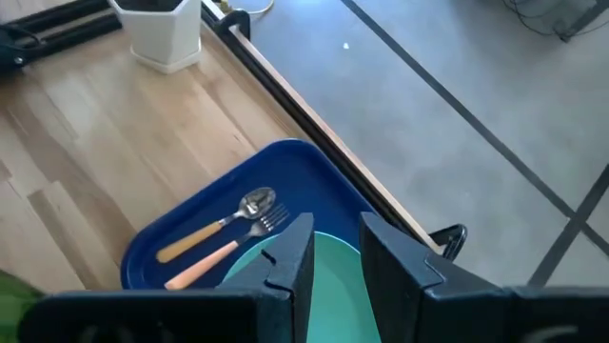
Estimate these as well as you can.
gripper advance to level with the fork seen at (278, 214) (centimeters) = 35.1
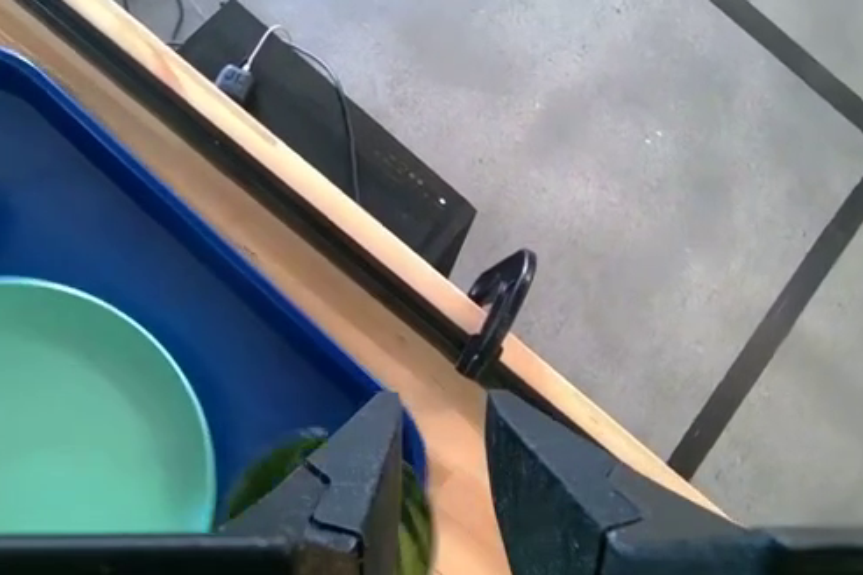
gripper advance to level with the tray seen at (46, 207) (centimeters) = 29.0
